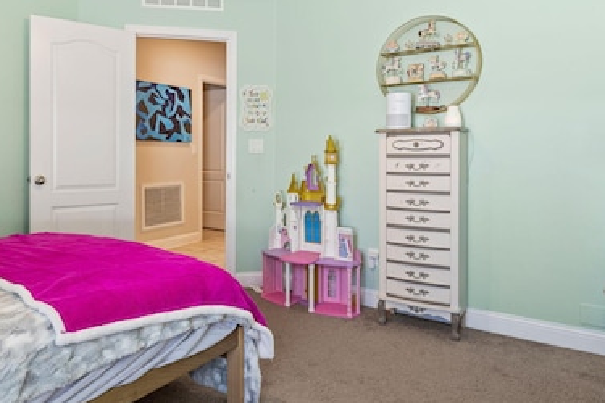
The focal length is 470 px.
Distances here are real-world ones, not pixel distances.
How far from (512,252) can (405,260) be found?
2.09 feet

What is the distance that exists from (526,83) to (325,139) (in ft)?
4.57

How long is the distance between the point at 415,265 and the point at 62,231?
2386 millimetres

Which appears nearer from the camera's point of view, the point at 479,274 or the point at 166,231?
the point at 479,274

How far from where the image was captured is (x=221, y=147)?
6645mm

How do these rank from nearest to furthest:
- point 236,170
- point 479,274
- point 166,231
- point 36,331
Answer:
point 36,331
point 479,274
point 236,170
point 166,231

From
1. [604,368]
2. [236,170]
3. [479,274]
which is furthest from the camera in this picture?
[236,170]

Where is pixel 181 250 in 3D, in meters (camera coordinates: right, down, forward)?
(-1.41, 0.56, 5.31)

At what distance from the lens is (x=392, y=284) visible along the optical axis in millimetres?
3193

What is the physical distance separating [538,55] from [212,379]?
2.60 metres

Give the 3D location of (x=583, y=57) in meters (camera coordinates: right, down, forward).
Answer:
(1.57, -0.84, 2.88)

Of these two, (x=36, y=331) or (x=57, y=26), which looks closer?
(x=36, y=331)

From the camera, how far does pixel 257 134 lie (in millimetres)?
3938

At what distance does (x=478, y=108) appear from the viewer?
3167 mm

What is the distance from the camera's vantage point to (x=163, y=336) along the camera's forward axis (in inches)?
63.7

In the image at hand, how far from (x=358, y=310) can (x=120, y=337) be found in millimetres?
2248

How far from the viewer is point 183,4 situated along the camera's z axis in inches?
141

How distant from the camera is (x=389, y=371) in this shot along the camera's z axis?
8.41ft

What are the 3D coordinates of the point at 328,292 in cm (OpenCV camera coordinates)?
(16, 65, 358)

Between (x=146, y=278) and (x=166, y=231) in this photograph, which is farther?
(x=166, y=231)

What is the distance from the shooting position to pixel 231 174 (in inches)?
153

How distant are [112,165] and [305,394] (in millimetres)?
2153

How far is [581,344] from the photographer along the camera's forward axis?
3.00 metres
